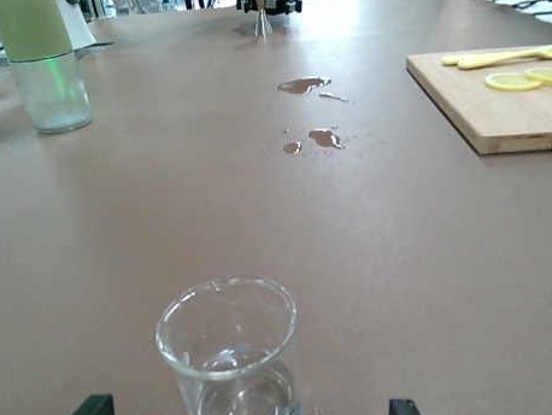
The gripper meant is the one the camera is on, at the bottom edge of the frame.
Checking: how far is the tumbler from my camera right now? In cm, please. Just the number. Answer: 18.2
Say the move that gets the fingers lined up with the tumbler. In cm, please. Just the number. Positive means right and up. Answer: [-1.0, 0.5]
